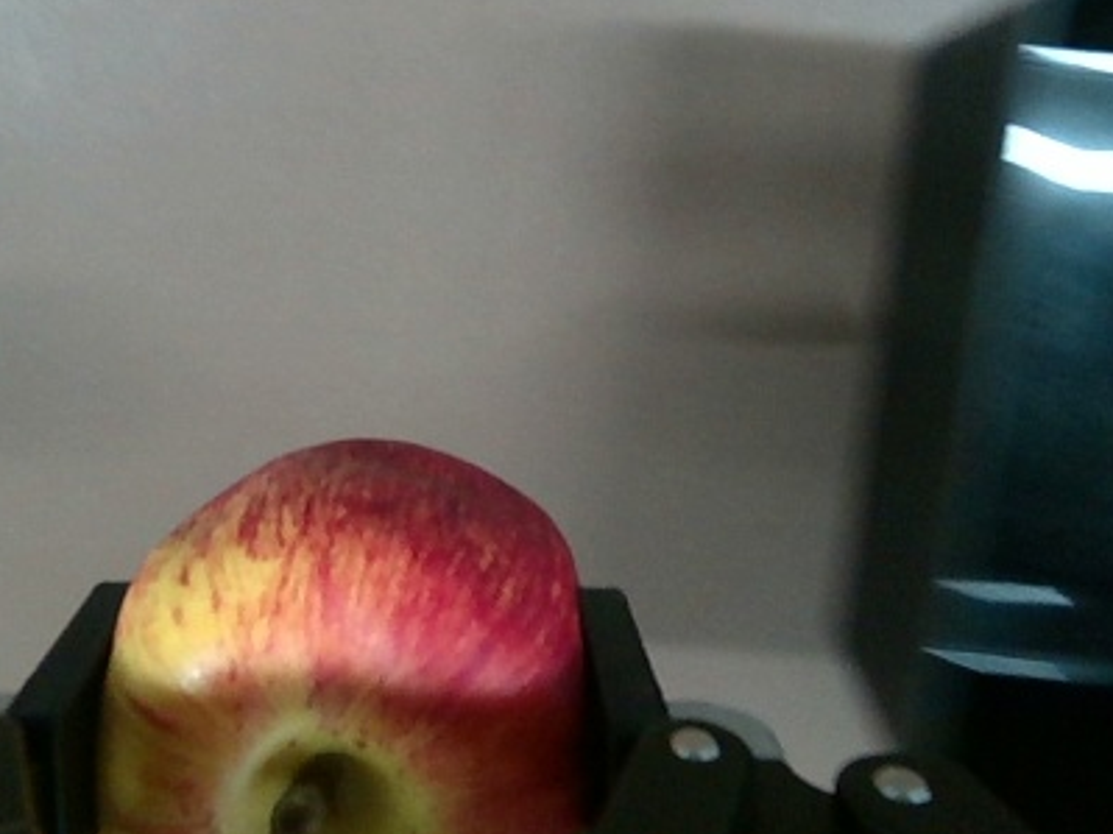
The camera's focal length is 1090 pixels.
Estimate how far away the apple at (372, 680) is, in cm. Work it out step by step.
Real span ≈ 5.7 cm
Opposite edges: (110, 680), (584, 680)
Apparent span = 584 - 110 = 474 px
Distance from the camera = focal length * real span / apparent span = 1090 * 5.7 / 474 = 13.1 cm
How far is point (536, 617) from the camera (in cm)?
12.9
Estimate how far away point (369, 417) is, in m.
0.45
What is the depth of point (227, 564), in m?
0.13
